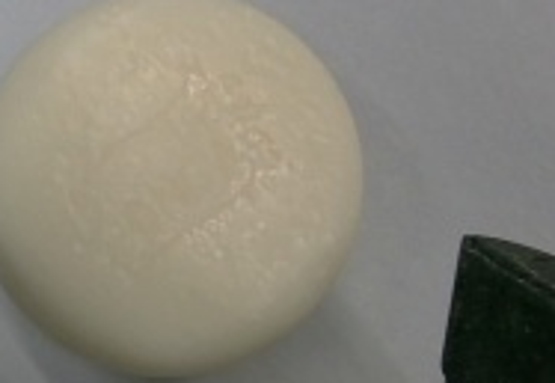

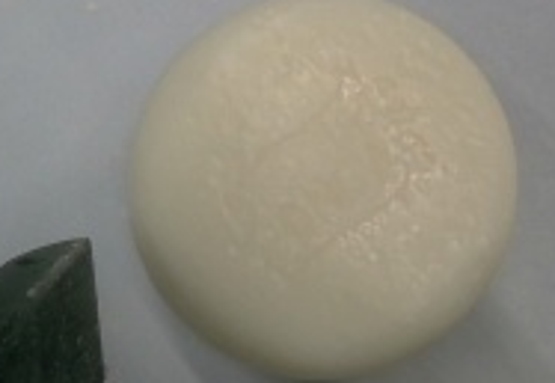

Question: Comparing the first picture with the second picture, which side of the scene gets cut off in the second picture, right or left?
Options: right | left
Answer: right

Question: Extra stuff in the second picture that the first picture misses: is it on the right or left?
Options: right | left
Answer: left

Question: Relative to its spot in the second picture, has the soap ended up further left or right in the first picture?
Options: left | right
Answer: left

